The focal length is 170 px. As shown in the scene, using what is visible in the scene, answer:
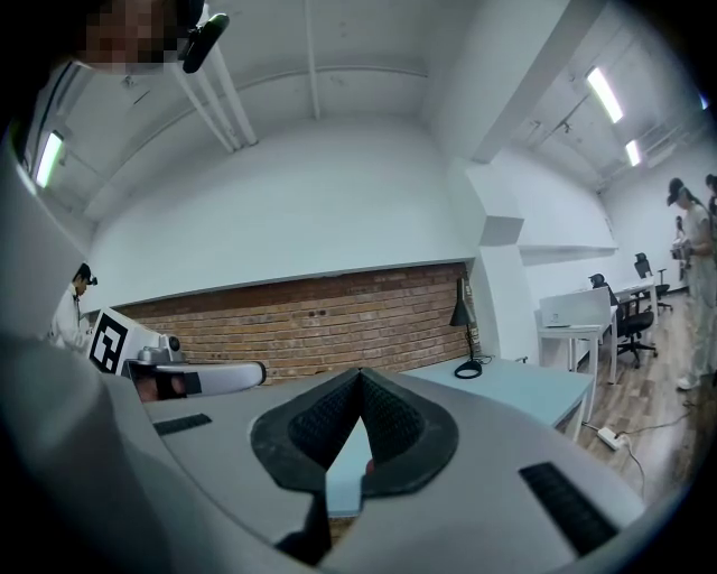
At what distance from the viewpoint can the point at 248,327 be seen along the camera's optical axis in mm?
1014

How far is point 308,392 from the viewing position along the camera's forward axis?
2.83 inches

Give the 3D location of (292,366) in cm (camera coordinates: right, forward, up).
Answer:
(-43.5, 98.7, -52.3)

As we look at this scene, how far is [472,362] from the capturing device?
82.6 centimetres

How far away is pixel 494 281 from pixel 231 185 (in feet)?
7.01

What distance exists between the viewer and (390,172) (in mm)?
1161

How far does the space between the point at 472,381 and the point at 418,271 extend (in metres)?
0.76

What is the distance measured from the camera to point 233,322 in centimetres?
101.4

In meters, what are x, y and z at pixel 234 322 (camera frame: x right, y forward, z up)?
(-0.883, 1.015, -0.263)

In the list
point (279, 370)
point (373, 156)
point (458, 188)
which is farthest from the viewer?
point (373, 156)

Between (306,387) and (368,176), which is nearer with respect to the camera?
(306,387)

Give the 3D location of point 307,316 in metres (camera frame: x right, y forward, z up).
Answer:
(-0.343, 1.057, -0.206)

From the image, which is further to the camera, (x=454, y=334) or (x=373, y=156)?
(x=373, y=156)

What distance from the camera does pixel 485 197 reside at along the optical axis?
907mm

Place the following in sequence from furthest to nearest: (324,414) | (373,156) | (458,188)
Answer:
(373,156) → (458,188) → (324,414)

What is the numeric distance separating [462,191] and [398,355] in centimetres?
125.3

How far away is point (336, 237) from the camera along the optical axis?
102.5 centimetres

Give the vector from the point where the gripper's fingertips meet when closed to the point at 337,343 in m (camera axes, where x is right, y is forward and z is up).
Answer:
(-0.137, 0.928, -0.320)

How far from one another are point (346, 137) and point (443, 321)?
5.678ft

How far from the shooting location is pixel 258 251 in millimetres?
981

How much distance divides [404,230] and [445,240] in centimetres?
29.6

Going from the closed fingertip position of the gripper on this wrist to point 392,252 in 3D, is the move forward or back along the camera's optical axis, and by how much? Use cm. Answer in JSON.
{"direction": "forward", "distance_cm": 92.0}

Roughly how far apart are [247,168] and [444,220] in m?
1.67

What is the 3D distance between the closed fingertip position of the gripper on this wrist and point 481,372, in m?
0.97

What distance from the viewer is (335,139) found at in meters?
1.22

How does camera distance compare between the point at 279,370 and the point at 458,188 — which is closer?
the point at 279,370

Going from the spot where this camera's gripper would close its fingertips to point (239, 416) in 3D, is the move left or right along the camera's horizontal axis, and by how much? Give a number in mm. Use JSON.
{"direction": "left", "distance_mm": 34}
